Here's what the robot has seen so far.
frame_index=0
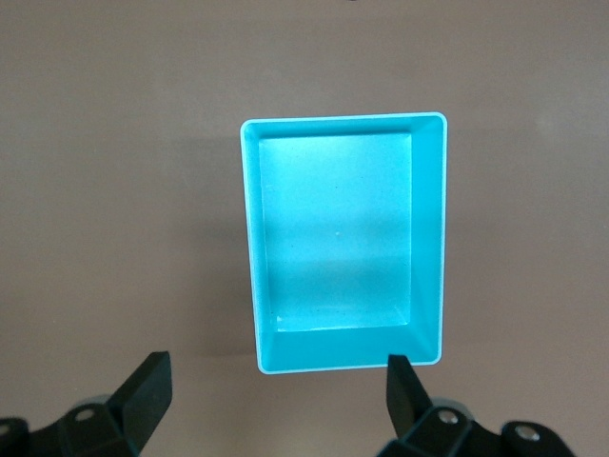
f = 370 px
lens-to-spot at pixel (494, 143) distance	21.1 inches
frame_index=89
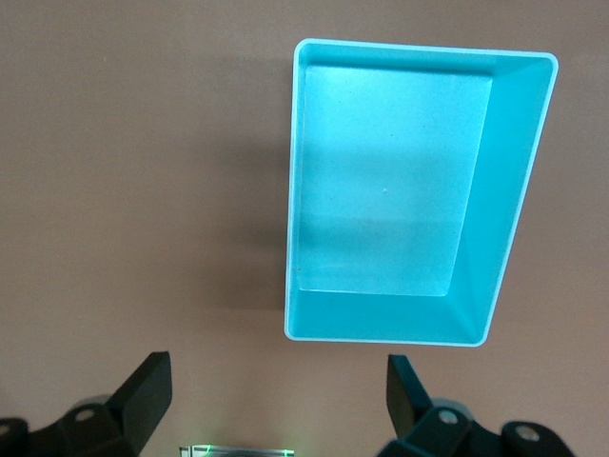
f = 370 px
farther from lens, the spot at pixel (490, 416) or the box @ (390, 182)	the spot at pixel (490, 416)
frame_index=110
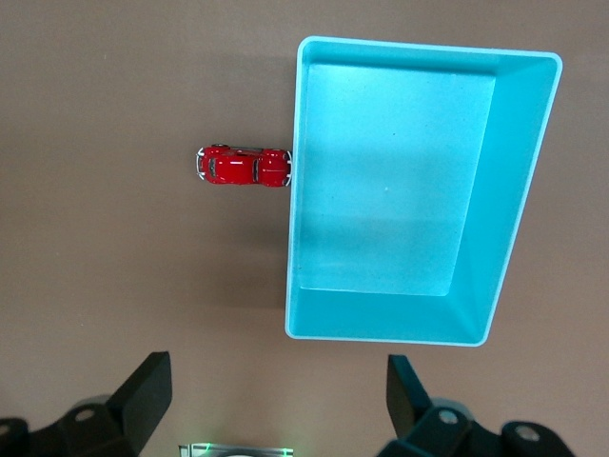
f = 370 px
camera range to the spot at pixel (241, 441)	24.5 inches
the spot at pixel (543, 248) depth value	19.8 inches
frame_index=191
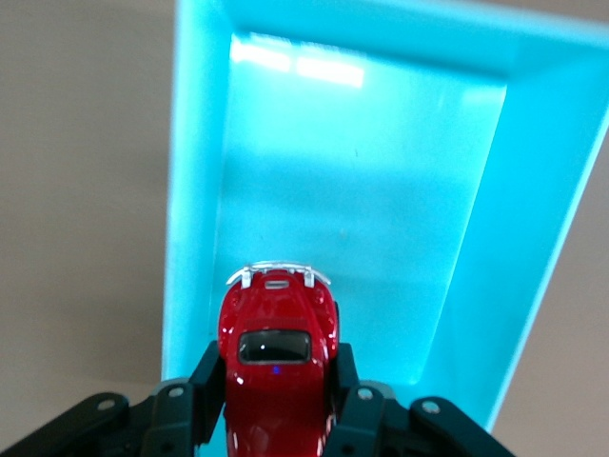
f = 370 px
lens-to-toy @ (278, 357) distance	4.9 inches
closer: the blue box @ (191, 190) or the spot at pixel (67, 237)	the blue box @ (191, 190)
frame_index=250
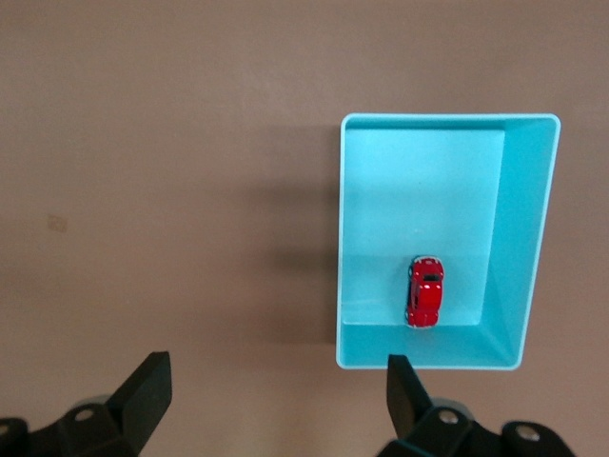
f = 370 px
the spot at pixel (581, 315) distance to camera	22.2 inches
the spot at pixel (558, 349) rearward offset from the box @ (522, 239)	4.5 inches
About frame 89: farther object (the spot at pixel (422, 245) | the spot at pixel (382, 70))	the spot at pixel (422, 245)
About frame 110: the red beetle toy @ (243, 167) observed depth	16.9 inches
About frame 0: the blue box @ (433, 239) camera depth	18.7 inches
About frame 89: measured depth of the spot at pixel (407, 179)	18.5 inches
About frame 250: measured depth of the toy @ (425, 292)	20.5 inches
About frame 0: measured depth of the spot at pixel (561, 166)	21.4 inches
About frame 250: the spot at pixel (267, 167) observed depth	20.5 inches
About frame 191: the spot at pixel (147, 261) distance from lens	12.8 inches
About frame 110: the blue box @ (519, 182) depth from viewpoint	15.0 inches
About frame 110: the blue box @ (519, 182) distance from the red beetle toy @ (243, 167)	11.8 inches
